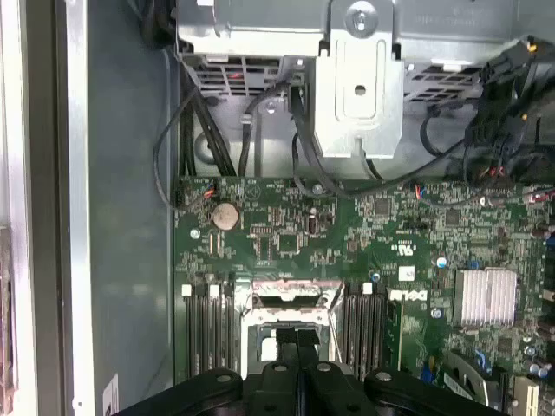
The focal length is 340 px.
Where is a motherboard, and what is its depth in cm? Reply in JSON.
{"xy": [414, 288], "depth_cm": 29.1}
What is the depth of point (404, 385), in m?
0.100
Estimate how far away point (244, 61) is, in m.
0.197
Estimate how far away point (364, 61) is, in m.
0.184
